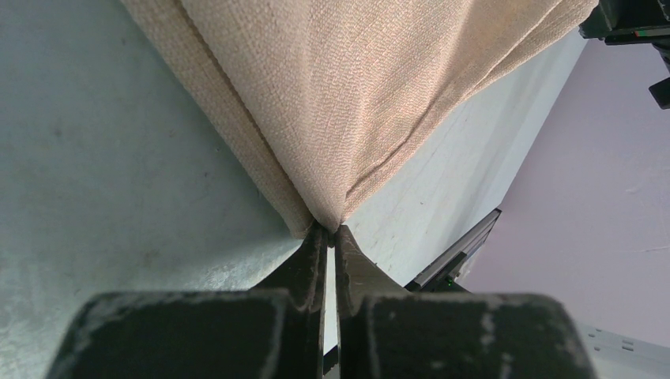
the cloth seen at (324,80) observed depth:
4.0 inches
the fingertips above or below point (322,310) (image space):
above
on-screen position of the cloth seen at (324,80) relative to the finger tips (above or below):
above
